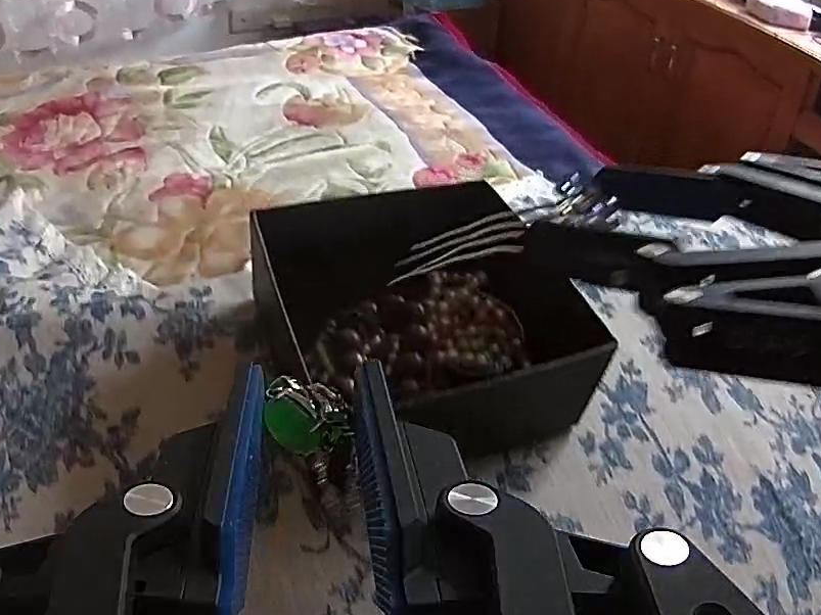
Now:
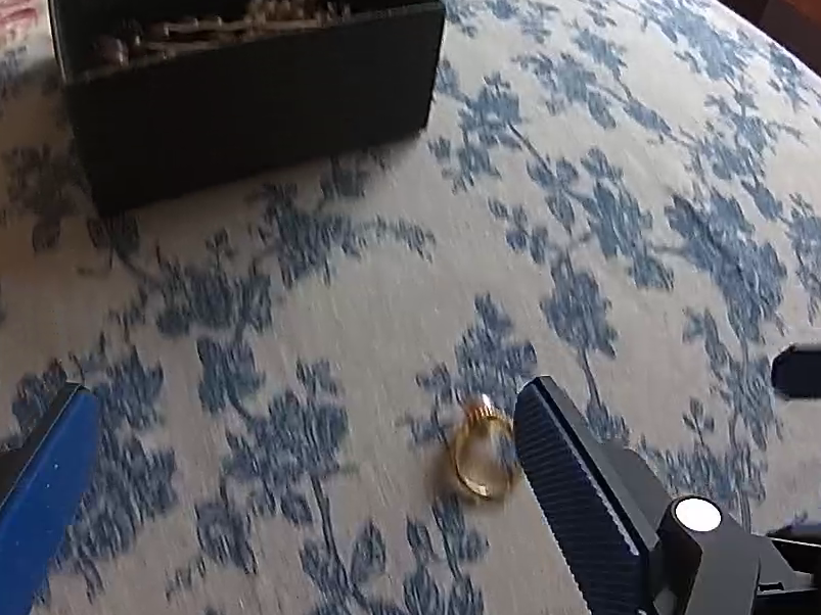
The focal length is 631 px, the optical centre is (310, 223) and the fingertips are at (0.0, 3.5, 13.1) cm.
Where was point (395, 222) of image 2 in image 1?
[553, 515]
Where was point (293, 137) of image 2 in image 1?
[478, 438]
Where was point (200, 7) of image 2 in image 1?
[382, 281]
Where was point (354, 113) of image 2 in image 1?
[527, 418]
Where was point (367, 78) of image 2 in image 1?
[544, 396]
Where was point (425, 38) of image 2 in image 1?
[596, 369]
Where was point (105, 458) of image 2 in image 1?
out of view
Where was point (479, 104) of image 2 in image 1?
[616, 394]
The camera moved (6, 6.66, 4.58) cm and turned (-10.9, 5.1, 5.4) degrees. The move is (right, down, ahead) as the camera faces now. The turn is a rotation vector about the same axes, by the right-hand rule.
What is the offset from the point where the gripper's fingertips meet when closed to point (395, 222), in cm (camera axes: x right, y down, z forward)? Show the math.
Match in image 1: (553, 515)
Lens distortion: too large to triangulate
Depth ≈ 20.9 cm
Right of the camera = (x - centre x) × depth / focal length = (395 - 310) × 20.9 / 631 = 2.8 cm
Down from the camera = (y - centre y) × depth / focal length = (222 - 223) × 20.9 / 631 = 0.0 cm
From the fingertips = (right, down, depth) - fingertips = (2.8, 0.0, 20.9) - (0.0, 3.5, 13.1) = (2.8, -3.5, 7.8) cm
If I closed now, would that point be between the fingertips? no
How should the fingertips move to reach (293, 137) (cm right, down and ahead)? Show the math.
Match in image 1: (478, 438)
Lens distortion: too large to triangulate
Depth ≈ 21.5 cm
Right of the camera = (x - centre x) × depth / focal length = (293 - 310) × 21.5 / 631 = -0.6 cm
Down from the camera = (y - centre y) × depth / focal length = (137 - 223) × 21.5 / 631 = -2.9 cm
From the fingertips = (right, down, depth) - fingertips = (-0.6, -2.9, 21.5) - (0.0, 3.5, 13.1) = (-0.6, -6.4, 8.4) cm
If I closed now, would that point be between the fingertips? no
